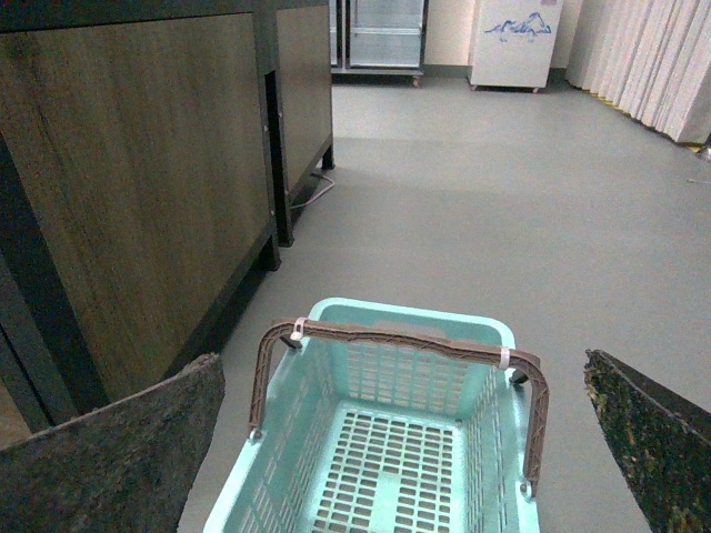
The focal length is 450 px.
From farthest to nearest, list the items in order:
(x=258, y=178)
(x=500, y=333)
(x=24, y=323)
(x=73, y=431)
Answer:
(x=258, y=178), (x=500, y=333), (x=24, y=323), (x=73, y=431)

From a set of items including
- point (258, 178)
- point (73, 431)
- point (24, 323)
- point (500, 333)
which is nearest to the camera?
point (73, 431)

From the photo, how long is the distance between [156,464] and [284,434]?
1.547 feet

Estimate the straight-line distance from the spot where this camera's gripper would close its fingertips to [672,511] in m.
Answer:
0.056

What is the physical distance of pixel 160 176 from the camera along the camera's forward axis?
0.579 m

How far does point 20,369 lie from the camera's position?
0.438 m

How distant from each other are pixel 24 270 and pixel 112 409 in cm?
39.9

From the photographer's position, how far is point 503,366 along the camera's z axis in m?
0.404

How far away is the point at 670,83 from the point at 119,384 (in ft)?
8.367

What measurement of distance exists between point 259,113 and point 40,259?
0.619 m

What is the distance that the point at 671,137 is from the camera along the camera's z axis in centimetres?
203.5

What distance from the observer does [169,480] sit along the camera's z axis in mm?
80

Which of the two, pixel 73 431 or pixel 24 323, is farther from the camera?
pixel 24 323

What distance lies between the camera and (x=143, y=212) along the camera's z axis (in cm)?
54.9

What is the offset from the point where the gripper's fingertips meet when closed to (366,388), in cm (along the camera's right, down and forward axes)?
(0.9, 16.3, 60.4)

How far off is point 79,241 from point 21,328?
96 millimetres

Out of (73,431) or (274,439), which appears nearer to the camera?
(73,431)

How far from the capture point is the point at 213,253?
0.756m

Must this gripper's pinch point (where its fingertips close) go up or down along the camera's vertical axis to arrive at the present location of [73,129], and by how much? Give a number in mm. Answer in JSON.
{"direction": "up", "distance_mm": 160}

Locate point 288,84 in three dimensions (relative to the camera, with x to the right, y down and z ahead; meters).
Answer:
(-0.164, -0.459, 1.083)

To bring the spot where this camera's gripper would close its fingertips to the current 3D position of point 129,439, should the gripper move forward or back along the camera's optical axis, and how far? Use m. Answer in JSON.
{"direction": "back", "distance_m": 0.035}

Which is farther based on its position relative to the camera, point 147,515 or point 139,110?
point 139,110

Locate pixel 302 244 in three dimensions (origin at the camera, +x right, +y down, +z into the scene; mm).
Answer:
(-139, -73, 1183)

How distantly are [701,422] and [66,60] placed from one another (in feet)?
1.709

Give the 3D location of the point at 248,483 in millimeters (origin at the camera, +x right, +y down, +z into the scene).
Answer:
(-104, 205, 428)

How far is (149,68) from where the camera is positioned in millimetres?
539

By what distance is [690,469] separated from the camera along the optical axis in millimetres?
72
